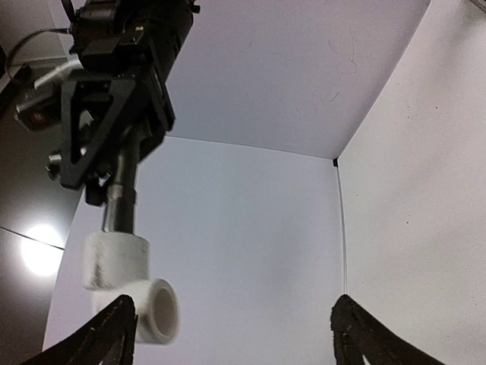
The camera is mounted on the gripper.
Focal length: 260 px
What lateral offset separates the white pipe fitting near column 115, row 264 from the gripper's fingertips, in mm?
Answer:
58 mm to the left.
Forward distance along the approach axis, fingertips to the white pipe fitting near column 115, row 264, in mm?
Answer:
19 mm.
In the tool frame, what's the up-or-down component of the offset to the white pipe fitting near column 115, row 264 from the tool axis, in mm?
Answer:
3 mm up.
